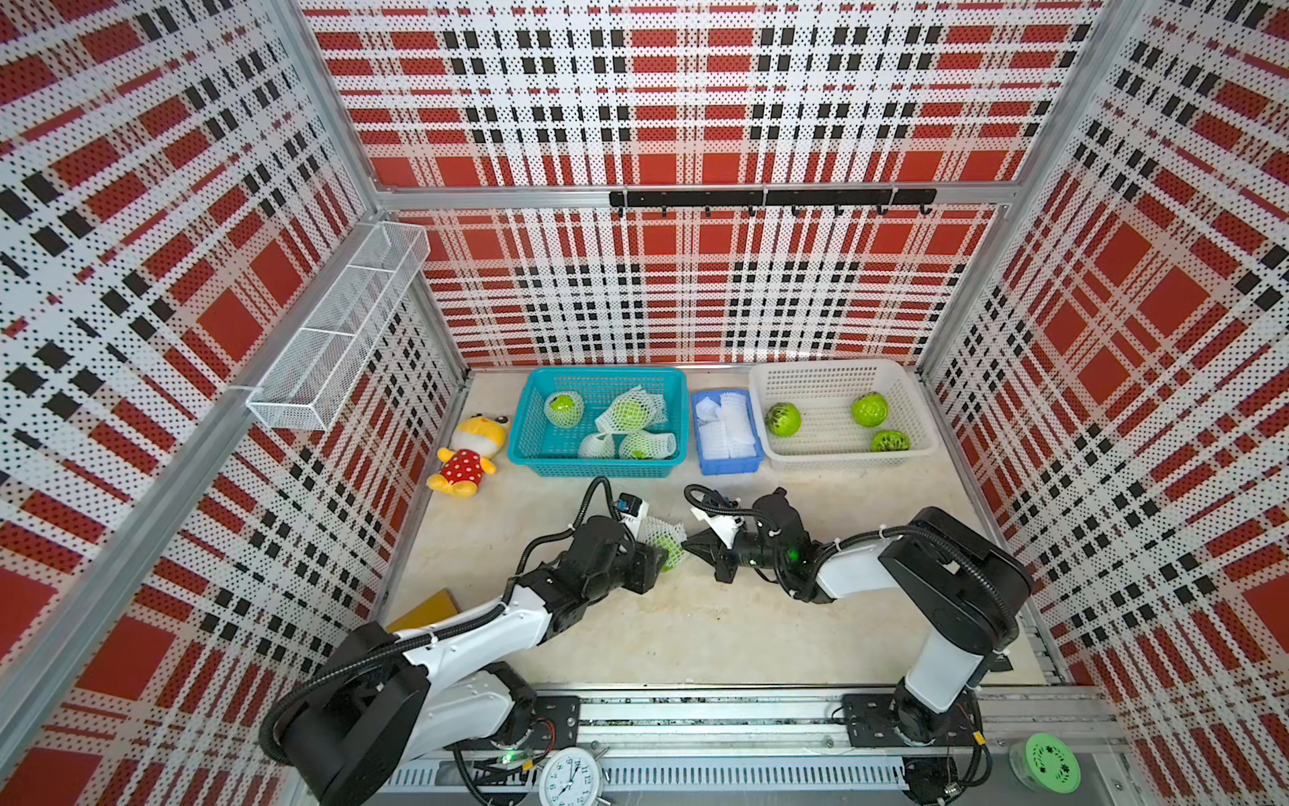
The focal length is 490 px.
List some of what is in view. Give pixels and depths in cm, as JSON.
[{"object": "white perforated plastic basket", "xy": [839, 436], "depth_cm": 109.8}, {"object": "yellow red plush toy", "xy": [481, 436], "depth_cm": 101.4}, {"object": "teal plastic basket", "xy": [605, 421], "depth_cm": 100.0}]
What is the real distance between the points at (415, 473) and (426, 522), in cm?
15.8
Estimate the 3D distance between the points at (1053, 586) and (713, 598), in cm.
60.1
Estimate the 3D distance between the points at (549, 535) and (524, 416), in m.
0.411
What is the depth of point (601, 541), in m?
0.653
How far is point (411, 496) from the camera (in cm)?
106.0
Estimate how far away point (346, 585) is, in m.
0.848
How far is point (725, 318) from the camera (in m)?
1.188
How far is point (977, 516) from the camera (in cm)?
100.6
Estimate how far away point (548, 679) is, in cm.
79.2
